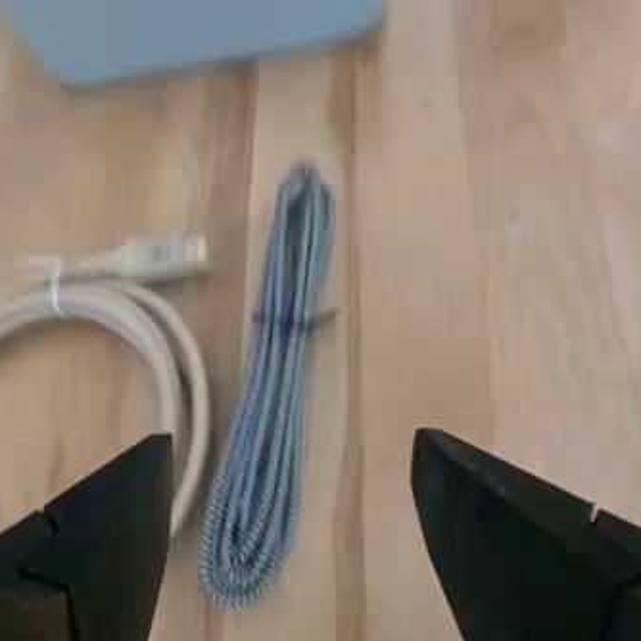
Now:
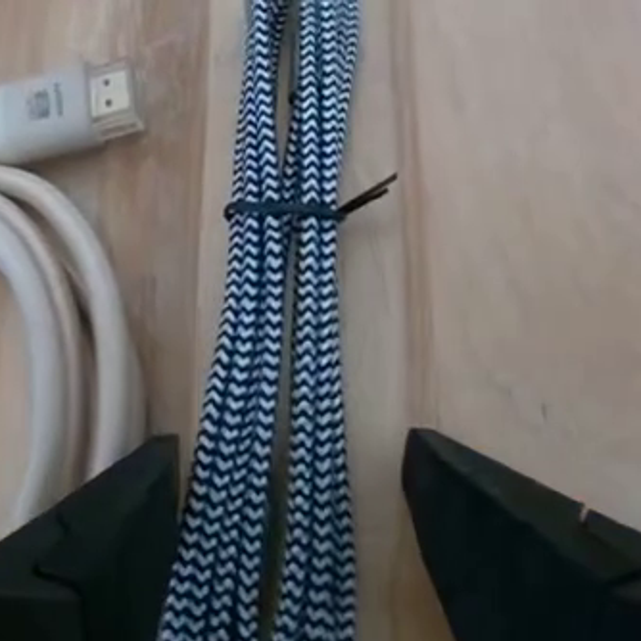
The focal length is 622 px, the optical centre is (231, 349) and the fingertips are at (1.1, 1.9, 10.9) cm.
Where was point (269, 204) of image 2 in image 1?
[275, 318]
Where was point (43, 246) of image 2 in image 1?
[159, 331]
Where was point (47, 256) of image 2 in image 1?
[161, 337]
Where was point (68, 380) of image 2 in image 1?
[178, 405]
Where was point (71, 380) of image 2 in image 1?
[180, 405]
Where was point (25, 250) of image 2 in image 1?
[149, 333]
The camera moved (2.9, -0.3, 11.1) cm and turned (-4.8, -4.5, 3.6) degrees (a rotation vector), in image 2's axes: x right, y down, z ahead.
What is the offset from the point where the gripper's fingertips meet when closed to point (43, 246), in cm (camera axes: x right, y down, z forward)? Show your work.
Same point in image 1: (159, 331)
Lens distortion: small
Without the rotation = (159, 331) rotated by (4.8, 4.5, -3.6) degrees = (205, 282)
Shift in x = 205 − 43 = 162 px
Pixels from centre = 205 − 231 = -26 px
Depth = (focal length × move right − pixels from centre × move ahead) / shift = (622 × 2.9 − (-26) × 11.1) / 162 = (1803.8 − (-288.6)) / 162 = 2092.4 / 162 = 12.9 cm
Right of the camera = (x − centre x) × depth / focal length = (43 − 231) × 12.9 / 622 = -3.9 cm
Down from the camera = (y − centre y) × depth / focal length = (246 − 349) × 12.9 / 622 = -2.1 cm
From the fingertips = (right, down, depth) − fingertips = (-3.9, -2.1, 12.9) − (1.1, 1.9, 10.9) = (-5.0, -4.0, 2.0) cm
Between the fingers? no
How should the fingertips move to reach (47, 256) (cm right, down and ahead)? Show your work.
Same point in image 1: (161, 337)
Lens distortion: small
Without the rotation = (161, 337) rotated by (4.8, 4.5, -3.6) degrees = (208, 288)
Shift in x = 208 − 47 = 161 px
Pixels from centre = 208 − 231 = -23 px
Depth = (focal length × move right − pixels from centre × move ahead) / shift = (622 × 2.9 − (-23) × 11.1) / 161 = (1803.8 − (-255.3)) / 161 = 2059.1 / 161 = 12.8 cm
Right of the camera = (x − centre x) × depth / focal length = (47 − 231) × 12.8 / 622 = -3.8 cm
Down from the camera = (y − centre y) × depth / focal length = (256 − 349) × 12.8 / 622 = -1.9 cm
From the fingertips = (right, down, depth) − fingertips = (-3.8, -1.9, 12.8) − (1.1, 1.9, 10.9) = (-4.9, -3.8, 1.9) cm
Between the fingers? no
